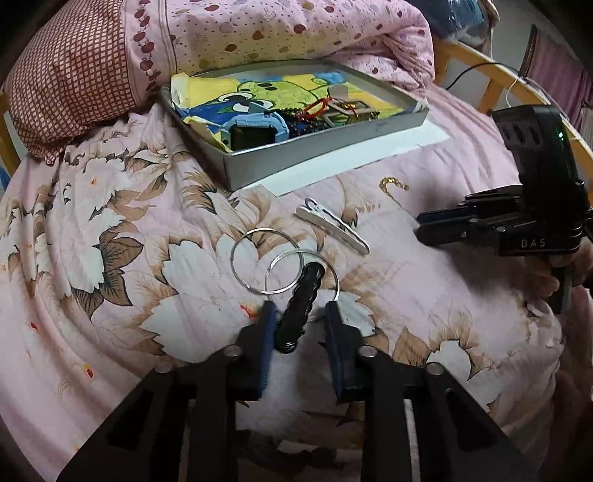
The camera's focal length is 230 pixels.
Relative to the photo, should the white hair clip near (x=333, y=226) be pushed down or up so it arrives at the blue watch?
Up.
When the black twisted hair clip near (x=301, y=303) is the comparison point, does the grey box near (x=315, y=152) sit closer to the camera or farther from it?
Farther.
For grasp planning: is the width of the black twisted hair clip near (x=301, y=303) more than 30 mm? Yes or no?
No.
